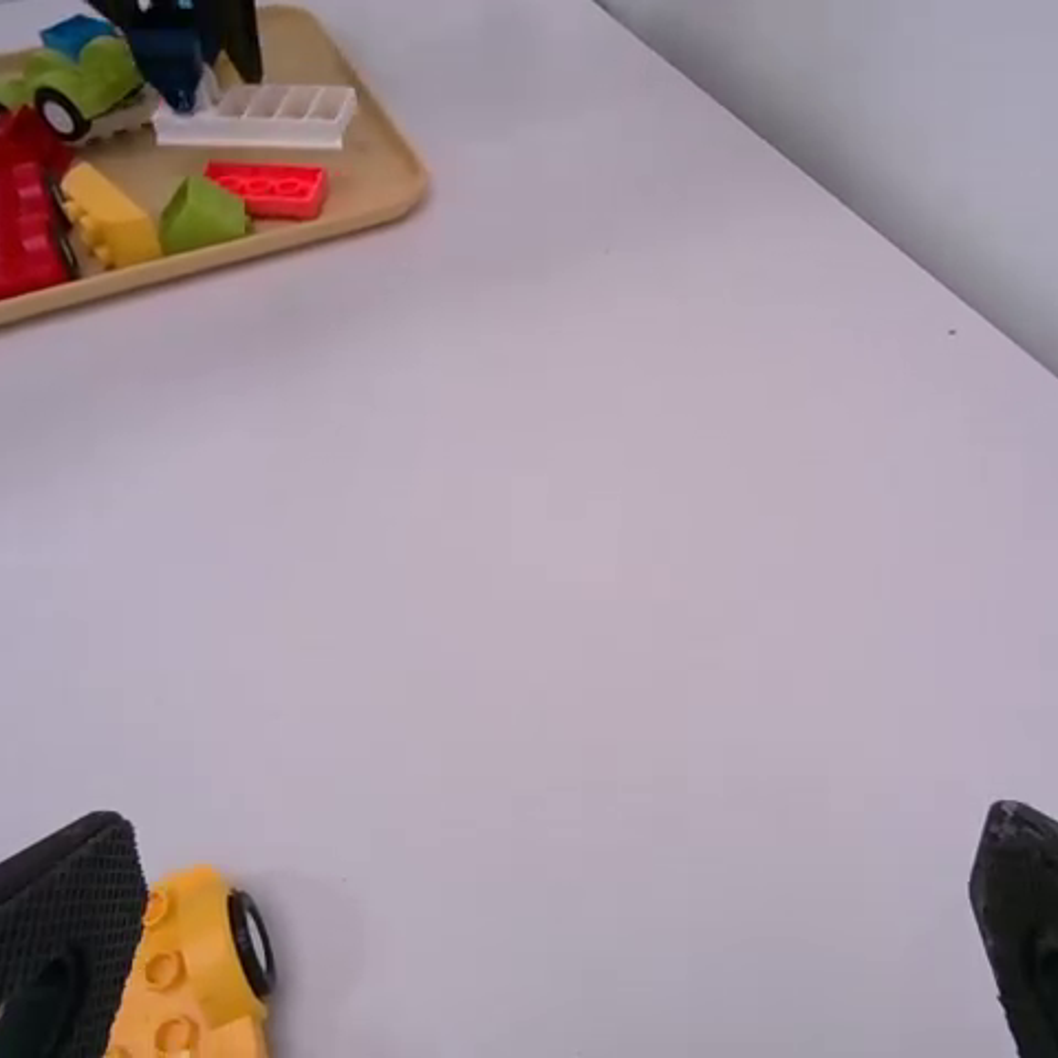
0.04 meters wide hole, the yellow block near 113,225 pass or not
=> Yes.
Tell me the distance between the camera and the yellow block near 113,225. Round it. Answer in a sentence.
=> Measured from the camera, the yellow block near 113,225 is 0.40 meters away.
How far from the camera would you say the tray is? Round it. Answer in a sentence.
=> Relative to the camera, the tray sits at a depth of 0.46 meters.
